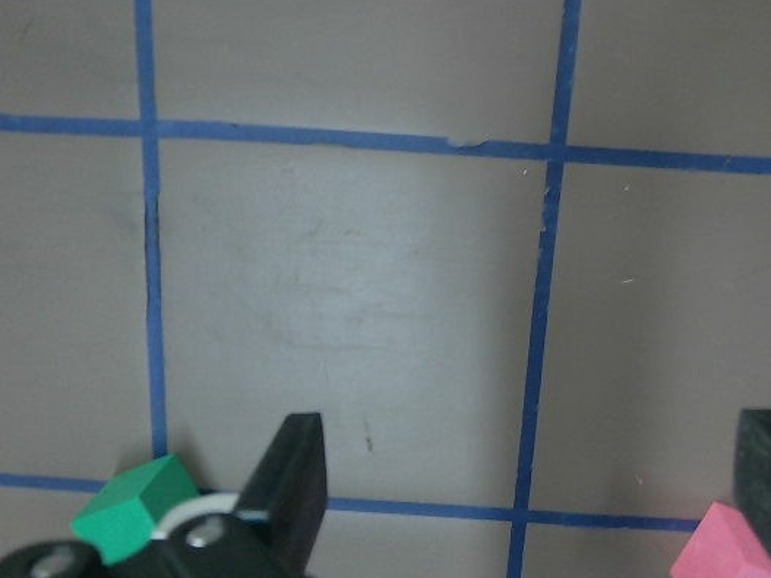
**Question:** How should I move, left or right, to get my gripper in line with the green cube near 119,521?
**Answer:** left

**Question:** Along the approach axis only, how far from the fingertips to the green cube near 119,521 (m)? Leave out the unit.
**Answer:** 0.200

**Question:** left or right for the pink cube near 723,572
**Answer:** right

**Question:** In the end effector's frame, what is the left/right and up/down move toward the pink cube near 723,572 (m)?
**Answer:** 0.125 right, then 0.189 down

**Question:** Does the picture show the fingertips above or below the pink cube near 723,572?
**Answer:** above

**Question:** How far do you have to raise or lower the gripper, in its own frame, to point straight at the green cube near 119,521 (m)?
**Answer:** 0.157 down

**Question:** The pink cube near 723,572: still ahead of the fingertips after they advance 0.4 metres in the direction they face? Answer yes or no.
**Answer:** no

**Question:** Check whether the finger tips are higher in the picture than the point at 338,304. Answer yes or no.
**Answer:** no

